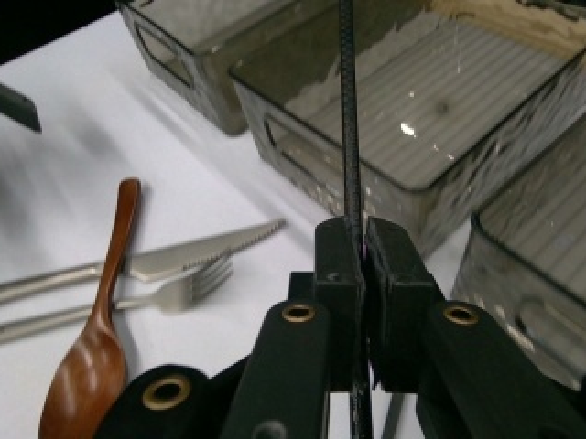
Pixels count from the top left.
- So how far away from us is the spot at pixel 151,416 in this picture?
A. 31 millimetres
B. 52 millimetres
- B.
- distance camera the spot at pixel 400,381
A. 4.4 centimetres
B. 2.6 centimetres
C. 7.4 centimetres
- C.
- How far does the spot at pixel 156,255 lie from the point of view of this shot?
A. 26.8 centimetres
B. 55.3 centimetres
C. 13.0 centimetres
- A.
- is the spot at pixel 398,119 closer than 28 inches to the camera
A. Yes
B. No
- A.
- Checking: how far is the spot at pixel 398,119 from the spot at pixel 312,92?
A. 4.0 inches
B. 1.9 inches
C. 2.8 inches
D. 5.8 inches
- C.
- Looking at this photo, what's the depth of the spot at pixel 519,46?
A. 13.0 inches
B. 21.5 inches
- A.
